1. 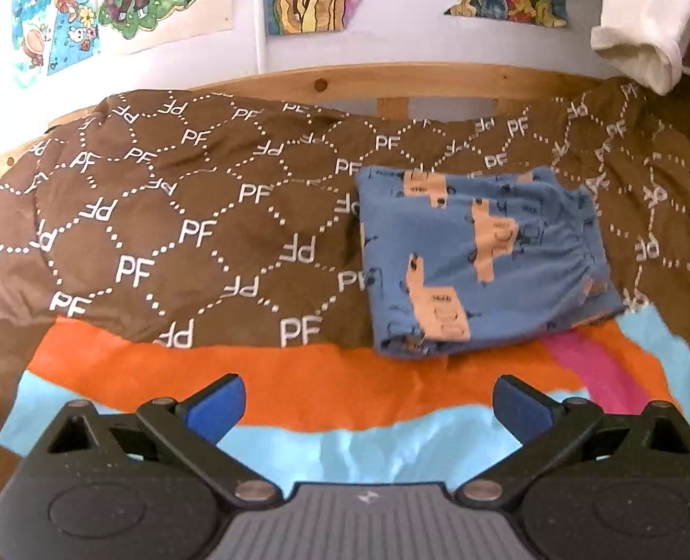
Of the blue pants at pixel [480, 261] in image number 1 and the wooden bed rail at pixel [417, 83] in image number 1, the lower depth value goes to the blue pants.
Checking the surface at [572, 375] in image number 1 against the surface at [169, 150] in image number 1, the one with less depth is the surface at [572, 375] in image number 1.
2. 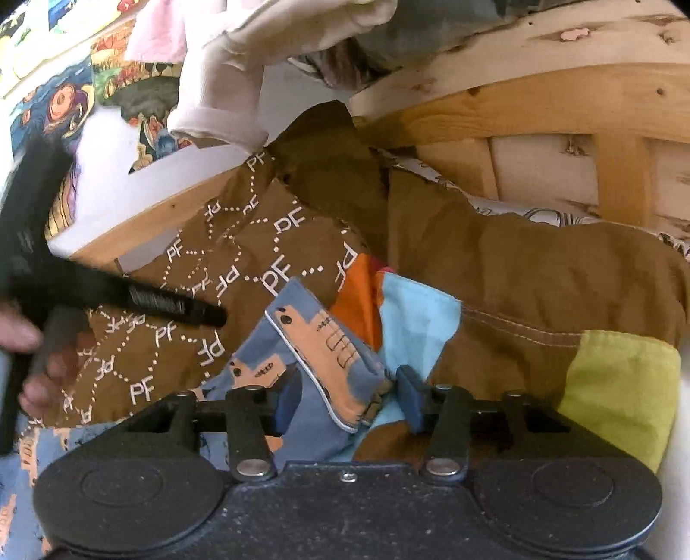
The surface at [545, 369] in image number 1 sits two hundred fifty-three millimetres from the camera.
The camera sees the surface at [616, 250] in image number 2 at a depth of ninety-five millimetres.
